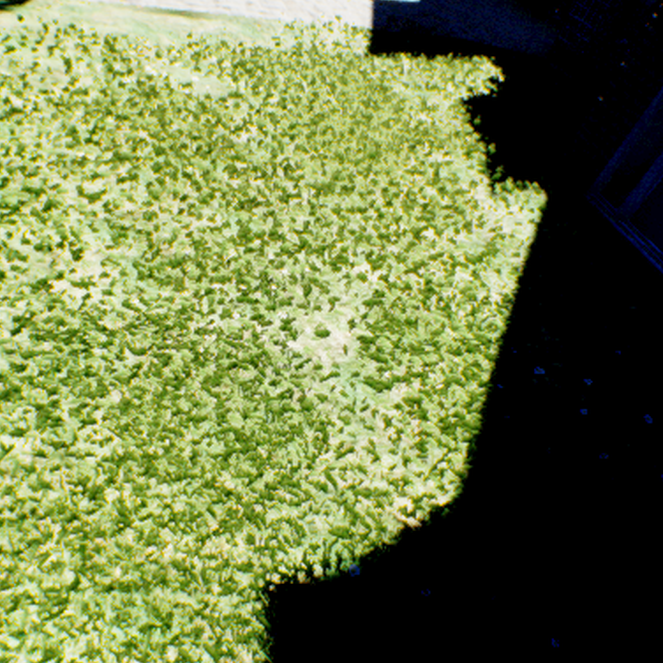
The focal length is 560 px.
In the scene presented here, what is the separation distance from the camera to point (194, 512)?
4000mm

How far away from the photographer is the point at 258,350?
16.8 ft

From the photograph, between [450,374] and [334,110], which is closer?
[450,374]

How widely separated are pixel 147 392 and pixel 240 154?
13.2ft

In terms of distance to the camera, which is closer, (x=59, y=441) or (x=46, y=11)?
(x=59, y=441)

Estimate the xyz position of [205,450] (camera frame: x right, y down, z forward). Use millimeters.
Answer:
(-996, 942, 4371)

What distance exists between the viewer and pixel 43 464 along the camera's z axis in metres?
3.94

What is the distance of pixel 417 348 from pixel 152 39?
24.0ft

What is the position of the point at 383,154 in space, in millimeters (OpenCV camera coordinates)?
(750, -2593, 8411)

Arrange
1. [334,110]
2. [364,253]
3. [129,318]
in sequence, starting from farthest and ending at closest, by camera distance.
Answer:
[334,110], [364,253], [129,318]

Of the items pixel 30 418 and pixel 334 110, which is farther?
pixel 334 110

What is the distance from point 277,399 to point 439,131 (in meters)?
6.35

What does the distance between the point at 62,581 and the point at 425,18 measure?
13.7 metres

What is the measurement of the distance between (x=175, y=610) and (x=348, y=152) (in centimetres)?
639

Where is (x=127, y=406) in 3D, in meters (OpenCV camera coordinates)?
(-1.64, 0.61, 4.43)

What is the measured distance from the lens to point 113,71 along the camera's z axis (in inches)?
319

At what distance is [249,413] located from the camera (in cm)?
462

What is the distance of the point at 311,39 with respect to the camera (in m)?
11.1

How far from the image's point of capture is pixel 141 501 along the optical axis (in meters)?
3.93

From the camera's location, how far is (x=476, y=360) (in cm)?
560

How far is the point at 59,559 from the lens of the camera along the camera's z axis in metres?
3.49

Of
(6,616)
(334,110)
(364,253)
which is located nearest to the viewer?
(6,616)

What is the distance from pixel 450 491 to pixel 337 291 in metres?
2.39
